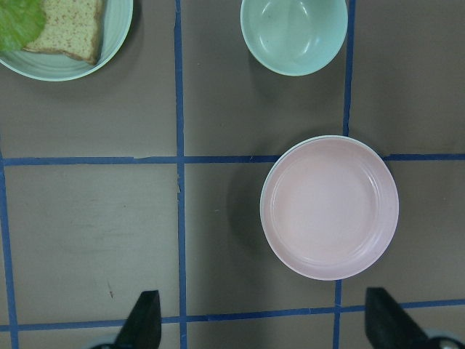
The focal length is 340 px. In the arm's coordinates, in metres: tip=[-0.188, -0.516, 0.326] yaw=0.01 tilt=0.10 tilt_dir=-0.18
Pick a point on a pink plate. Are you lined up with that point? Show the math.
Pink plate: pixel (330, 199)
Going straight down, the gripper lands at: (221, 186)
Error right in the picture ≈ 0.162 m
Error up in the picture ≈ -0.023 m
Picture right, in the arm's axes = (cos(yaw), sin(yaw)) = (cos(0.01), sin(0.01)) = (1.000, 0.010)
Picture up, in the arm's axes = (-sin(yaw), cos(yaw)) = (-0.010, 1.000)
Move = error right × picture right + error up × picture up = 0.162 × (1.000, 0.010) + (-0.023) × (-0.010, 1.000) = (0.162, -0.021) m
New position = tip + move = (-0.188, -0.516) + (0.162, -0.021) = (-0.026, -0.537) m
Distance to move = √(0.162² + (-0.021)²) = 0.163 m
Lined up (within 0.02 m)? 0.163 ≥ 0.02, so no
